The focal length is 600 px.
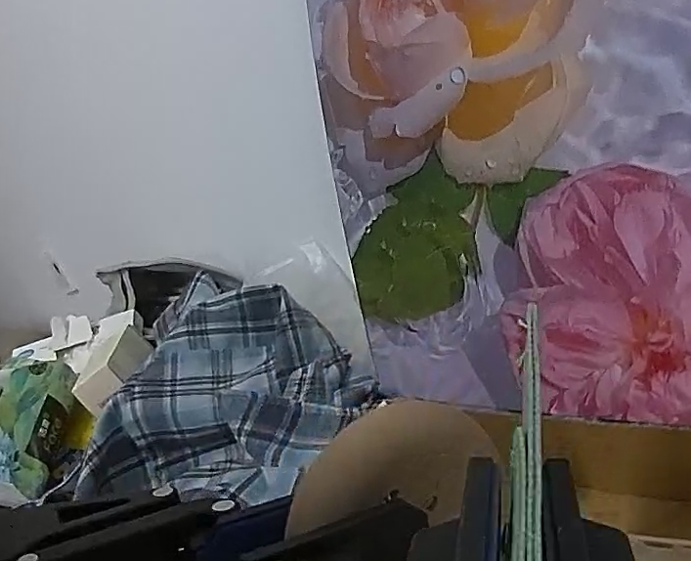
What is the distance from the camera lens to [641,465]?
0.199 metres

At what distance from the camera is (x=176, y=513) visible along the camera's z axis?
0.528 feet

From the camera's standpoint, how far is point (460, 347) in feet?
1.070

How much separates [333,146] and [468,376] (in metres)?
0.163

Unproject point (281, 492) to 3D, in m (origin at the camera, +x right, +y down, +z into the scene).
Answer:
(-0.038, 0.112, 0.312)

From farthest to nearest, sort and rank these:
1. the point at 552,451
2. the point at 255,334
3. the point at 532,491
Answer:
the point at 255,334 > the point at 552,451 > the point at 532,491

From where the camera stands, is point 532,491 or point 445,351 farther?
point 445,351

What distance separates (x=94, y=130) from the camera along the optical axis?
2.323ft

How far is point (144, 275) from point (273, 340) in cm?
25.6

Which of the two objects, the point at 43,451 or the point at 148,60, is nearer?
the point at 43,451

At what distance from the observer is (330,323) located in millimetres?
492

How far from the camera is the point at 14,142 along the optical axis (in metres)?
0.929

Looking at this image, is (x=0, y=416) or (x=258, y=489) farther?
(x=0, y=416)

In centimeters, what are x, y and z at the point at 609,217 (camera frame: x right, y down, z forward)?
(11.3, -2.9, 24.1)

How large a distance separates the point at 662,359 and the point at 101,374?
0.427 metres

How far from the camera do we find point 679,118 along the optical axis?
206mm

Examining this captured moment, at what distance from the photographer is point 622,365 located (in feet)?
0.827

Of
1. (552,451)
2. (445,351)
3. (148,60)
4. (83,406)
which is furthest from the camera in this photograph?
(148,60)

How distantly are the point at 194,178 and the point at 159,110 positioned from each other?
0.083 metres

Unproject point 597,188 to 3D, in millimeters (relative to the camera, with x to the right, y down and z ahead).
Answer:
(108, -42, 242)

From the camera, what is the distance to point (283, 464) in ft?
1.055

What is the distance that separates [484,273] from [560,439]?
0.345 feet

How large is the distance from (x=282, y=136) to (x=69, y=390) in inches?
11.84
